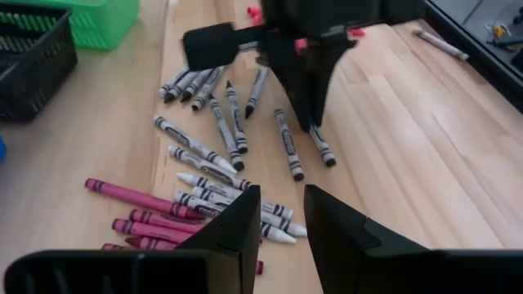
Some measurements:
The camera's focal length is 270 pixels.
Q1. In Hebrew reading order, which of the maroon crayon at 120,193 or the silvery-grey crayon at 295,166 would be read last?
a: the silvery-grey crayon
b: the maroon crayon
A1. b

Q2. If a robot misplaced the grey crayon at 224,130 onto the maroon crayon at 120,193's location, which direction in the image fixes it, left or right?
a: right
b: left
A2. a

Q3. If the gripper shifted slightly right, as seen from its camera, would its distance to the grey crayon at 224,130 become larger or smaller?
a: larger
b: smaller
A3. a

